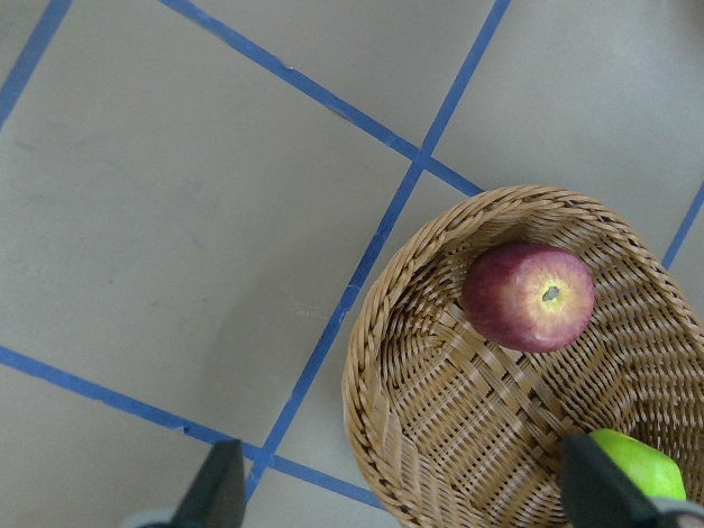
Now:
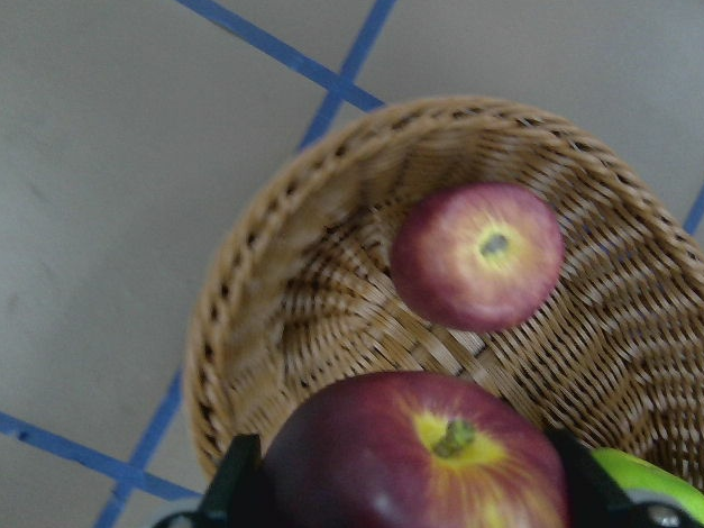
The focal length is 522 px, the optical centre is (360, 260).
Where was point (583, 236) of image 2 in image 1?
[597, 276]
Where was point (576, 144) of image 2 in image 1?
[602, 217]
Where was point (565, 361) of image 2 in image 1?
[578, 365]
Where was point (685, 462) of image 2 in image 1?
[659, 438]
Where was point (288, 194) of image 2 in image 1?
[413, 259]
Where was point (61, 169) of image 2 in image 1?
[217, 226]
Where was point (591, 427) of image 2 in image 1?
[594, 414]
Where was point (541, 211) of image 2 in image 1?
[581, 269]
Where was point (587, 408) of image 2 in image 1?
[592, 400]
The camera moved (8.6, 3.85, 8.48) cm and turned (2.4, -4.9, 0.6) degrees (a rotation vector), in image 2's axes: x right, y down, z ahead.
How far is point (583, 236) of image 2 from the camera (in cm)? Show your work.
Same point in image 1: (597, 276)
Lens distortion: small
Without the rotation = (597, 276) rotated by (-2.4, 4.9, -0.6) degrees = (654, 296)
Disparity in x = 654 − 583 = 71 px
Pixels from centre = 654 − 360 = 294 px
Depth = (focal length × move right − pixels from centre × move ahead) / disparity = (522 × 8.6 − 294 × 8.48) / 71 = (4489.2 − 2493.12) / 71 = 1996.08 / 71 = 28.1 cm
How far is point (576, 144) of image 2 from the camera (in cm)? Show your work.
Same point in image 1: (602, 217)
Lens distortion: small
Without the rotation = (602, 217) rotated by (-2.4, 4.9, -0.6) degrees = (657, 235)
Disparity in y = 235 − 144 = 91 px
Pixels from centre = 235 − 260 = -25 px
Depth = (focal length × move down − pixels from centre × move ahead) / disparity = (522 × 3.85 − (-25) × 8.48) / 91 = (2009.7 − (-212)) / 91 = 2221.7 / 91 = 24.4 cm
